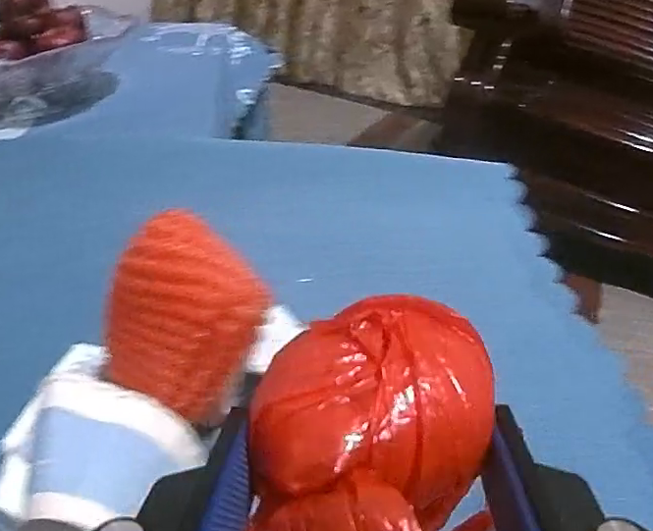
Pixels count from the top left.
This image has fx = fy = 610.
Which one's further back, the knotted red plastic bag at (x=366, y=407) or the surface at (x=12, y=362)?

The surface at (x=12, y=362)

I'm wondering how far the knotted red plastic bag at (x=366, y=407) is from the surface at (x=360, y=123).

~2037 mm

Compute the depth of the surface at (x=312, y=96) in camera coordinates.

~2265 mm

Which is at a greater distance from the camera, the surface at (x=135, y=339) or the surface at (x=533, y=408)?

The surface at (x=533, y=408)

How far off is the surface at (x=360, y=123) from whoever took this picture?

~2069 mm

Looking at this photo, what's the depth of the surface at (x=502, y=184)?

~549 mm

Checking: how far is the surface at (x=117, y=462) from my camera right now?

~225 mm

